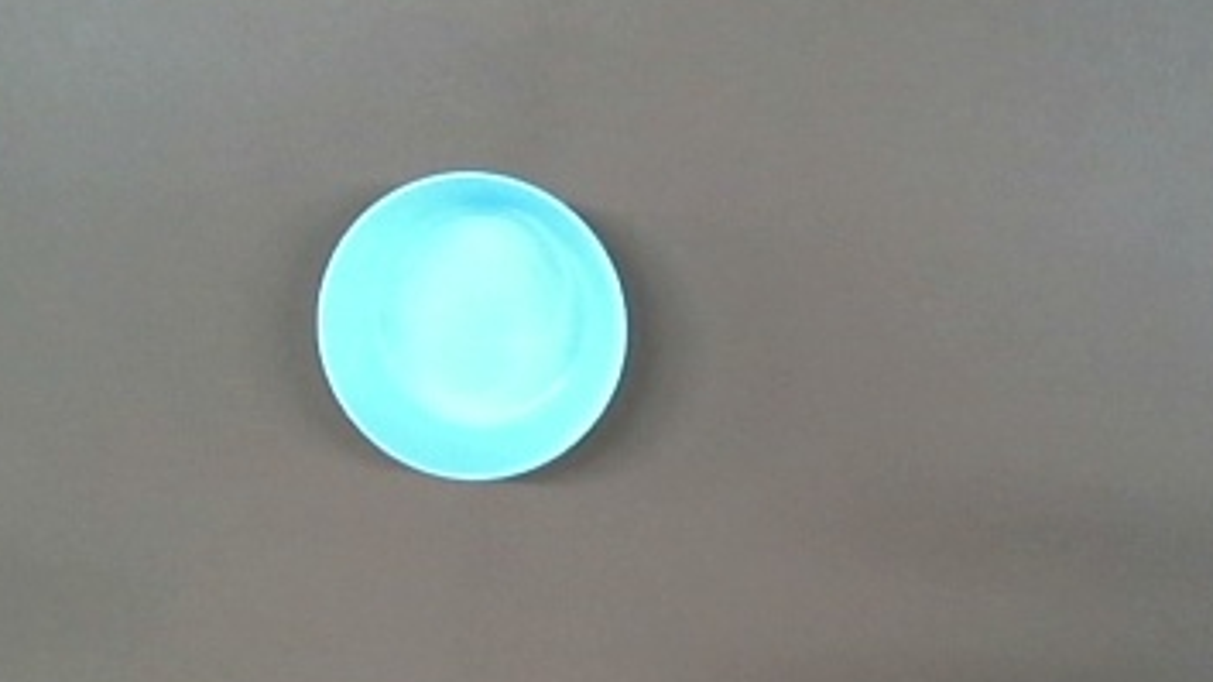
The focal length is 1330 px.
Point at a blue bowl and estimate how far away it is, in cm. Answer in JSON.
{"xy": [474, 317], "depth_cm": 55.0}
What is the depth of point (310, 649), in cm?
58.6
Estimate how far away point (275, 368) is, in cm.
56.0
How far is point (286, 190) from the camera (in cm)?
54.4
